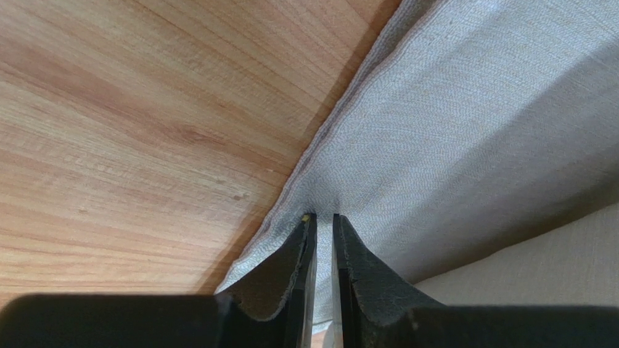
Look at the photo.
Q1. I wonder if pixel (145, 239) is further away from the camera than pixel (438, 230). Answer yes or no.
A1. No.

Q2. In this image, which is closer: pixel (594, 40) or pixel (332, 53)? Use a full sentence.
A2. From the camera's viewpoint, the closer of pixel (594, 40) and pixel (332, 53) is pixel (332, 53).

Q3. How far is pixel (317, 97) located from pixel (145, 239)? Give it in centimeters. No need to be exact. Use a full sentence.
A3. Pixel (317, 97) and pixel (145, 239) are 7cm apart.

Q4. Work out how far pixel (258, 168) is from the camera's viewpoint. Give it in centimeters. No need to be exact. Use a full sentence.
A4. In camera coordinates, pixel (258, 168) has a depth of 12cm.

